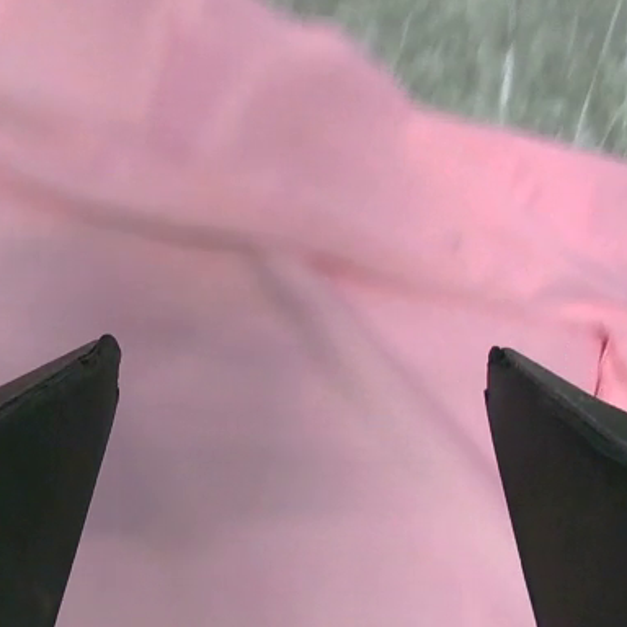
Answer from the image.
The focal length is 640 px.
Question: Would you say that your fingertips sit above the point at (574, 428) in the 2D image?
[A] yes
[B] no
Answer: [A]

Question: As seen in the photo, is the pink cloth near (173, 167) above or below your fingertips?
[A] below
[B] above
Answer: [B]

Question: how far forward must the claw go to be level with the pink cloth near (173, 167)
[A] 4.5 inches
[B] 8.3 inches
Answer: [A]

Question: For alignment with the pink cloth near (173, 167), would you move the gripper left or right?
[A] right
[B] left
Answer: [B]

